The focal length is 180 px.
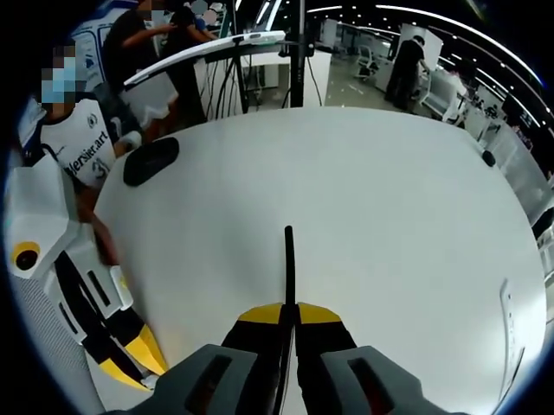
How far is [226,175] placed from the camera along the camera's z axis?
0.205 meters

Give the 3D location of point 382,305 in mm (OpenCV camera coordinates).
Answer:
(83, 76, 125)

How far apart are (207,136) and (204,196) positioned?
0.134 metres

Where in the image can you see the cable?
(287,259)

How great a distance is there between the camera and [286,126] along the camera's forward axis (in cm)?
26.7

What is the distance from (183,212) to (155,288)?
0.086 metres

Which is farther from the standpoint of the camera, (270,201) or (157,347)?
(270,201)

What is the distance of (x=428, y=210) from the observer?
0.181 metres

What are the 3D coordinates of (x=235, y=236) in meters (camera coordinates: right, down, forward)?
(-0.044, 0.019, 0.161)

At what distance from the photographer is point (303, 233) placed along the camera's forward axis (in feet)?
0.538

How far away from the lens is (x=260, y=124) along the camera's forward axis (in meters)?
0.273

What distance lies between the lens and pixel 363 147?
242 millimetres

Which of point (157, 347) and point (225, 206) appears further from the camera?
point (225, 206)

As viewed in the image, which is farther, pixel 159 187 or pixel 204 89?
pixel 204 89

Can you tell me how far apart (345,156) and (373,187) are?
6.0 cm

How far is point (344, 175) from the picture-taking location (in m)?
0.206

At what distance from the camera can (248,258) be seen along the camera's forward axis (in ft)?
0.491

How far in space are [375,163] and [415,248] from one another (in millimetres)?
127
